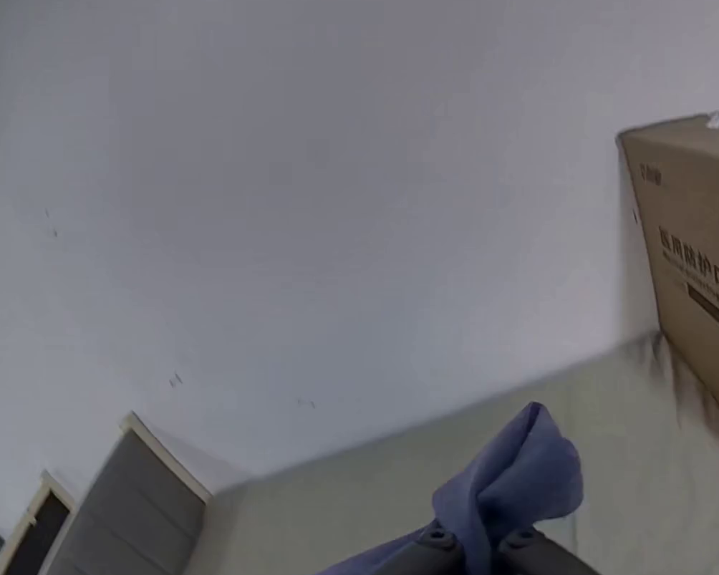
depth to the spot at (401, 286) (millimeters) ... 884
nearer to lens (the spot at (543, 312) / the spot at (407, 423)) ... spot at (543, 312)
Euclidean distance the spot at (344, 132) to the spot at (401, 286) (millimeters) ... 343
